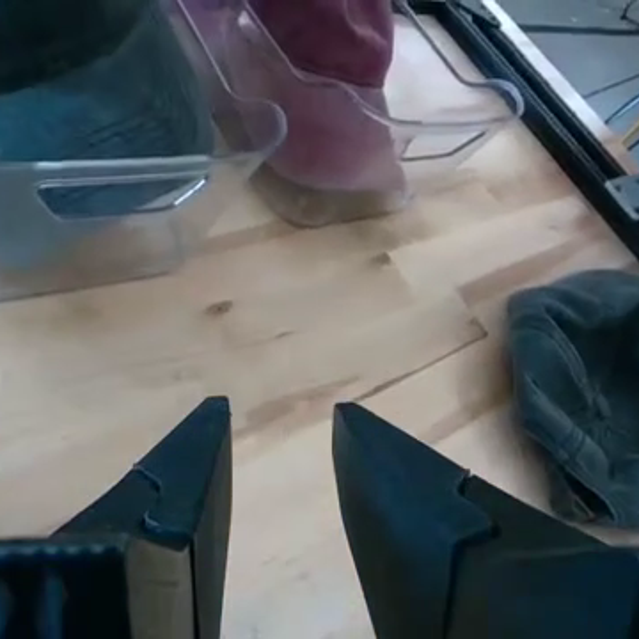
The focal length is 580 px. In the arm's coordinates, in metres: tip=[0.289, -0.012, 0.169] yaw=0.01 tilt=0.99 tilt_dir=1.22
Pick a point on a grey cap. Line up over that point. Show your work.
Grey cap: pixel (620, 398)
Where the gripper would land: (61, 564)
Gap right in the image ≈ 0.387 m
Gap up in the image ≈ 0.138 m
Image right, in the arm's axes = (cos(yaw), sin(yaw)) = (cos(0.01), sin(0.01)) = (1.000, 0.010)
Image up, in the arm's axes = (-sin(yaw), cos(yaw)) = (-0.010, 1.000)
Move = gap right × image right + gap up × image up = 0.387 × (1.000, 0.010) + 0.138 × (-0.010, 1.000) = (0.386, 0.142) m
Target = tip + move = (0.289, -0.012) + (0.386, 0.142) = (0.675, 0.130) m
Distance to move = √(0.386² + 0.142²) = 0.411 m
Already lined up (within 0.02 m)? 0.411 ≥ 0.02, so no
